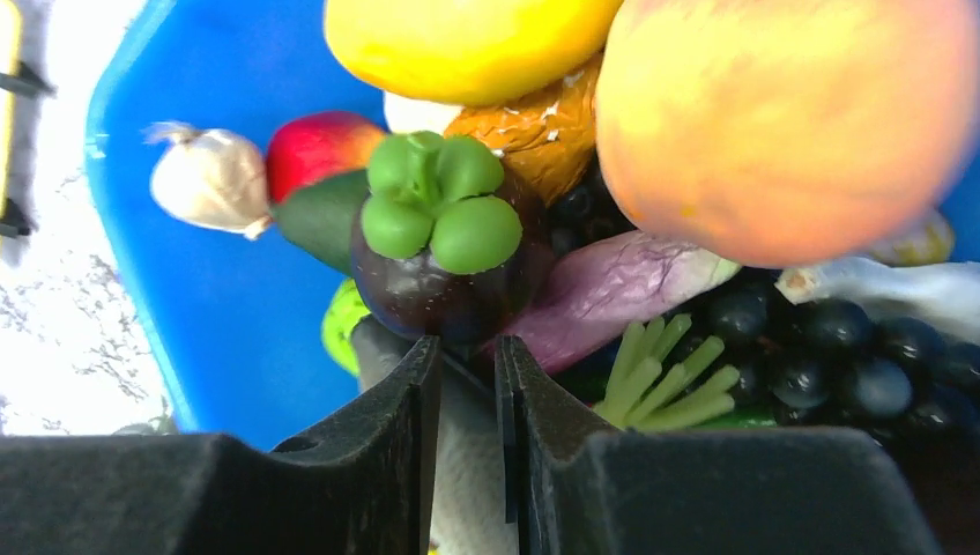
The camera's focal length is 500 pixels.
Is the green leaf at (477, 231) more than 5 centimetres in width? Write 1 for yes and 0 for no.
0

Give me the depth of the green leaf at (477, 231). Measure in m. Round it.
That's 0.13 metres.

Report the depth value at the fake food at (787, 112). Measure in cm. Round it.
It's roughly 9 centimetres from the lens.

